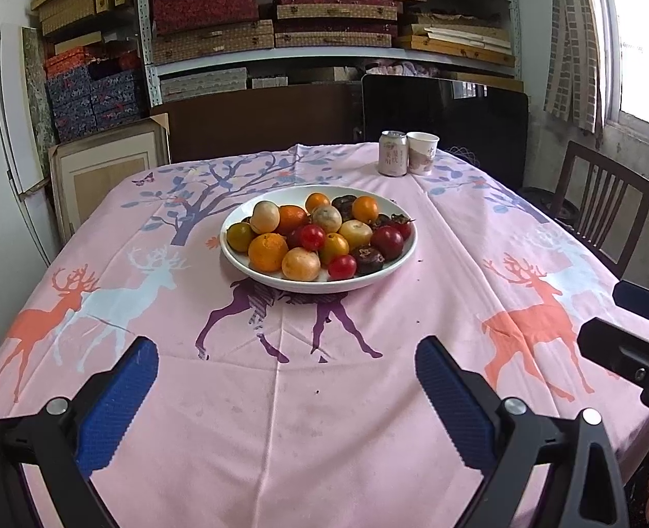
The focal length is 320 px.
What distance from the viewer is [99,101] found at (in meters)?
1.091

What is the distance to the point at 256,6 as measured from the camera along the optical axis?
92.8cm

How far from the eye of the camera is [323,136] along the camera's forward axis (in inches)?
53.03

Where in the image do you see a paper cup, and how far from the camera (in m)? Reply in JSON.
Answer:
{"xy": [423, 153], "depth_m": 0.632}

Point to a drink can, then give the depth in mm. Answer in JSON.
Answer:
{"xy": [393, 153], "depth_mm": 631}

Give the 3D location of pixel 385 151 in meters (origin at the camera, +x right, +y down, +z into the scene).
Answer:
(0.133, -0.236, 0.639)

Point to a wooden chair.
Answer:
(600,206)

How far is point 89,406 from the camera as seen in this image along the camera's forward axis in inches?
2.37

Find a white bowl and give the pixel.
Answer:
[238,256]

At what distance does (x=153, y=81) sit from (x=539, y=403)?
1.577m

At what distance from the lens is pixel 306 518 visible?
155 millimetres

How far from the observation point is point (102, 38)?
1.004m

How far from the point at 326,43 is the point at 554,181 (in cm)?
137.1

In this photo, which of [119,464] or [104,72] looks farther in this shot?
[104,72]

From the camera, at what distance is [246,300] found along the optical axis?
1.125 ft

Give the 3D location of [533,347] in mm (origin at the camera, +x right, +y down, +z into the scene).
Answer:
(218, 87, 268)

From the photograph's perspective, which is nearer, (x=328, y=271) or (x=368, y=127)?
(x=328, y=271)

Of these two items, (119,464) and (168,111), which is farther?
(168,111)

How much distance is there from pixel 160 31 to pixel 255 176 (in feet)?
2.994

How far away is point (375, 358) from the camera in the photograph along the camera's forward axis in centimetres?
27.9

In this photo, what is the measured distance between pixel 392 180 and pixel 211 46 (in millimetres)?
1032
